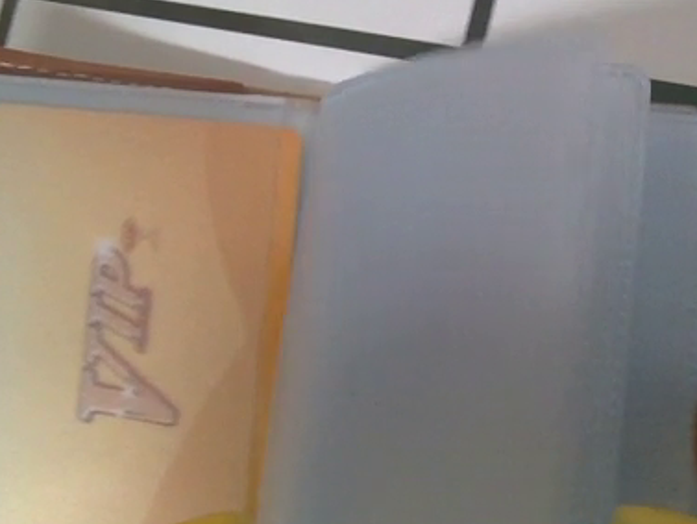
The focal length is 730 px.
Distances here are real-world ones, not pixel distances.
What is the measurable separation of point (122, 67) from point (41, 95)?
0.024 metres

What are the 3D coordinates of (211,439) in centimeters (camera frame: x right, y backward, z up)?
(-2.2, -12.1, -2.9)

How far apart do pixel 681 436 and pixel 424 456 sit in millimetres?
40

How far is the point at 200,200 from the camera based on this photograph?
12.5 cm

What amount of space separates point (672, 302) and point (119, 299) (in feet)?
0.292

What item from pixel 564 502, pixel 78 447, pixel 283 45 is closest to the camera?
pixel 564 502

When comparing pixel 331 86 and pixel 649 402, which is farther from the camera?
pixel 331 86

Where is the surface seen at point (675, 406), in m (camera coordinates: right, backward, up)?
(0.051, -0.108, -0.022)

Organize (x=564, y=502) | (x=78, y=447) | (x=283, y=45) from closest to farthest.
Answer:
(x=564, y=502) < (x=78, y=447) < (x=283, y=45)

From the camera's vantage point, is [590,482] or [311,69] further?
[311,69]

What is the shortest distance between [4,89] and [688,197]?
115 millimetres

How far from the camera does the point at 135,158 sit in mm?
127

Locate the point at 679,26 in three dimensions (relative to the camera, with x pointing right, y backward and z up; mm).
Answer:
(57, -122, 41)

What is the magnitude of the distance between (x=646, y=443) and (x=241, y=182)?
3.06 inches

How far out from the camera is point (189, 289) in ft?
0.404

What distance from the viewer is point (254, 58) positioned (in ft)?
0.477

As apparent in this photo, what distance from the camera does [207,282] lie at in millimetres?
123

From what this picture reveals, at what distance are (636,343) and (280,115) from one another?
71 mm

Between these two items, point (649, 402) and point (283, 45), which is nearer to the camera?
point (649, 402)

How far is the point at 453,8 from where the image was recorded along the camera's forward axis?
13.4cm

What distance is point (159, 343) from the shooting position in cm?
12.2

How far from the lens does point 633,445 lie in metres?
0.109

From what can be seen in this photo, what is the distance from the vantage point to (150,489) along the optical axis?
0.396 ft
